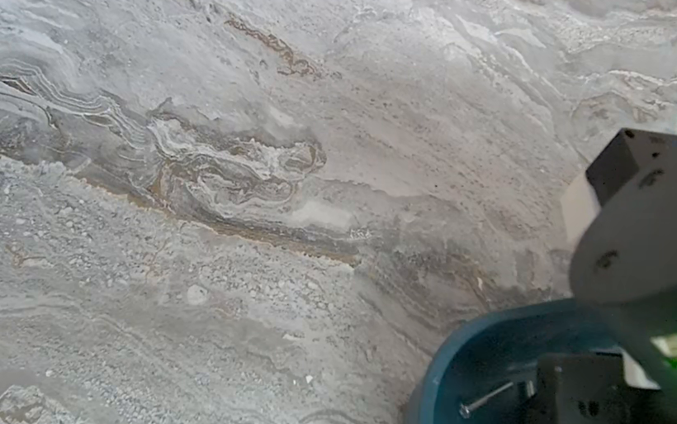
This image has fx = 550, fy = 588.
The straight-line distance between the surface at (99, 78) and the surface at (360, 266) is 18.4 centimetres.
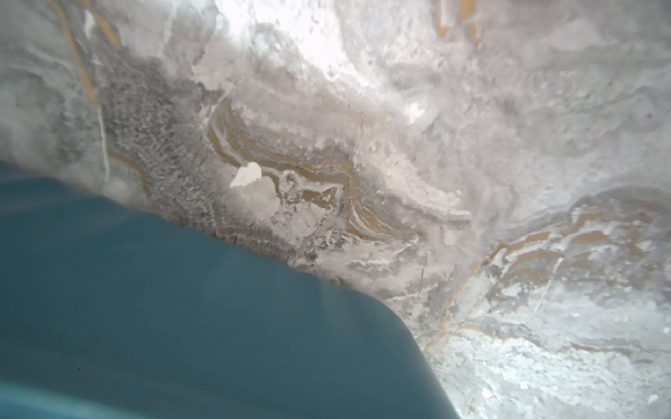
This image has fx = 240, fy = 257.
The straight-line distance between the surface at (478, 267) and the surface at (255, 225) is 9.6 centimetres.
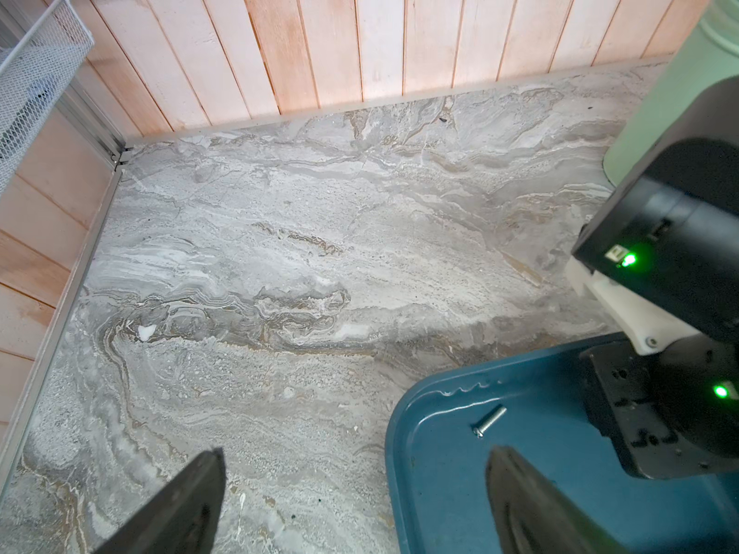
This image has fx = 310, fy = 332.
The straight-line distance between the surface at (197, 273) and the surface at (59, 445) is 19.5 centimetres.
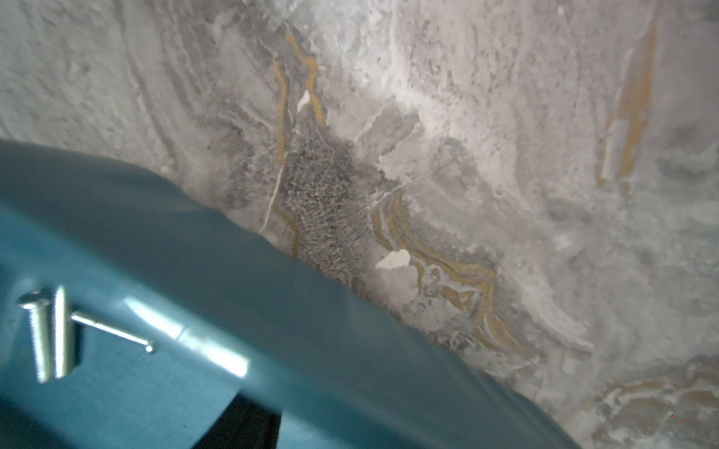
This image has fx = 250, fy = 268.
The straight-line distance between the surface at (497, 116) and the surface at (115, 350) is 16.0 centimetres.
